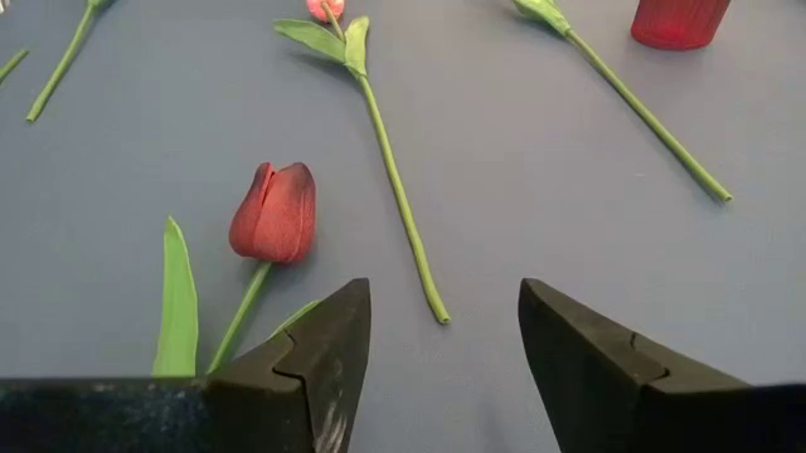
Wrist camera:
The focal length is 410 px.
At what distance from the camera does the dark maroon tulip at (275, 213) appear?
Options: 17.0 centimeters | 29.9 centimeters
17.0 centimeters
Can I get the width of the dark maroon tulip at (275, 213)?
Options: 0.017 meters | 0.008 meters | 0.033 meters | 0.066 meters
0.033 meters
